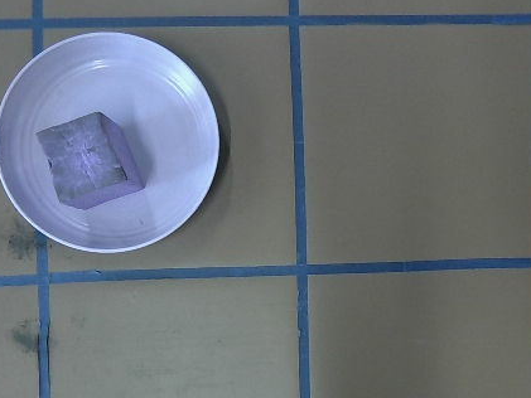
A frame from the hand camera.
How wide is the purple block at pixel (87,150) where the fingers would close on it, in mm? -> Roughly 69 mm
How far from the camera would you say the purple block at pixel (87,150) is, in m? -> Roughly 0.484 m
